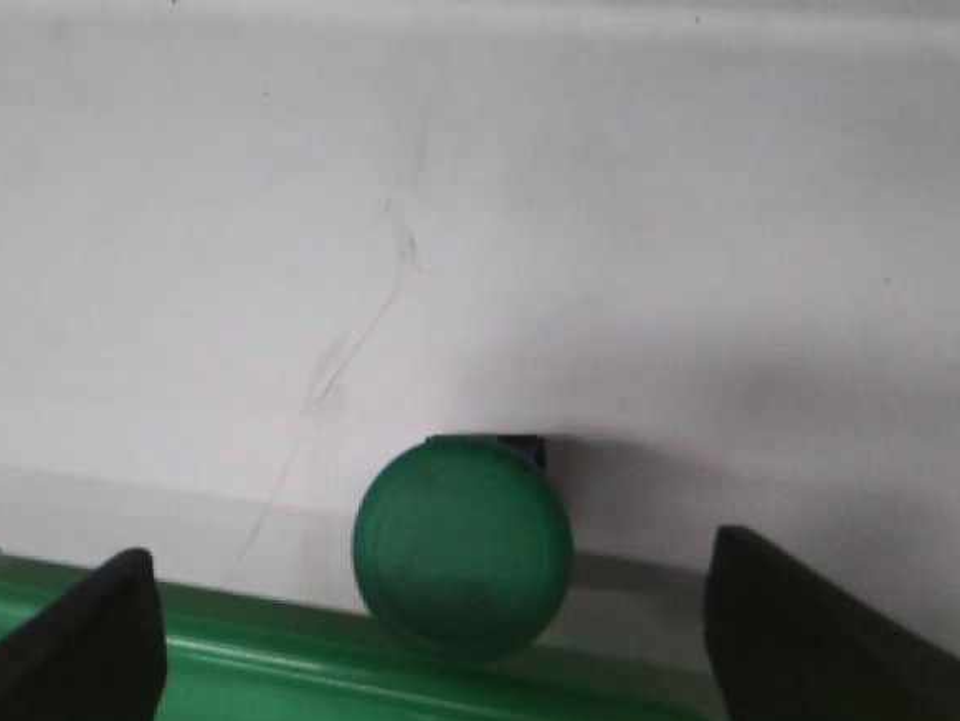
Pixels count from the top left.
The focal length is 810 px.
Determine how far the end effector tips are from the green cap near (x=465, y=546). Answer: 2.6 cm.
